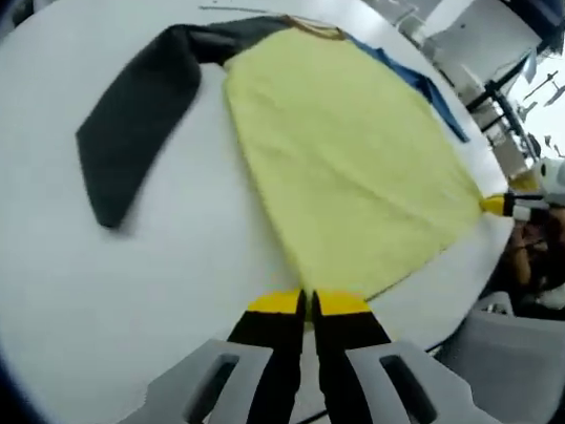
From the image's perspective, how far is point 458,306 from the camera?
0.597 ft

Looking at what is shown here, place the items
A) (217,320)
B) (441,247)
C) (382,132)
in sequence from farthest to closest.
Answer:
1. (382,132)
2. (441,247)
3. (217,320)

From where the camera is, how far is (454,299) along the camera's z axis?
0.603 feet

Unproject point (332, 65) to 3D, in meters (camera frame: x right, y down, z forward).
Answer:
(0.066, -0.205, 0.258)

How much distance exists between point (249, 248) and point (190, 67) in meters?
0.176

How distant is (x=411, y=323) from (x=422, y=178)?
169mm

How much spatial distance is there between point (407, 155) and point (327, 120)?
11.4cm

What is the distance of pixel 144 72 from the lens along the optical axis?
0.160 meters

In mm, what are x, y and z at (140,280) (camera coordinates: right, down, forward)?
(-92, 45, 117)

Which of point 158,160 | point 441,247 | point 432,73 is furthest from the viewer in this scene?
point 432,73

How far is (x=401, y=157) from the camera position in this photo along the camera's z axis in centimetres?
22.8

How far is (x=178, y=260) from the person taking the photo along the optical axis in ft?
0.427

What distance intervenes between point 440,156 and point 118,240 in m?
0.392

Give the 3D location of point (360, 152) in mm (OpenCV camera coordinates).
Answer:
(78, -59, 207)

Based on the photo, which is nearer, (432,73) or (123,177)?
(123,177)

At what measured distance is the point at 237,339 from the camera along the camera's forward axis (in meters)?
0.074

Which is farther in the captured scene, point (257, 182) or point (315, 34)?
point (315, 34)

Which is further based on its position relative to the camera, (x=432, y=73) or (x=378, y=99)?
(x=432, y=73)

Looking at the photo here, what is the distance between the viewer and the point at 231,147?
0.555 ft

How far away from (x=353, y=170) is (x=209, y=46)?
0.203 metres

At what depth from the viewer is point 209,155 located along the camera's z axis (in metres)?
0.161

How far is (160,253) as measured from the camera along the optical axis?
0.128 m

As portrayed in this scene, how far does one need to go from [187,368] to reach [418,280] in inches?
7.98
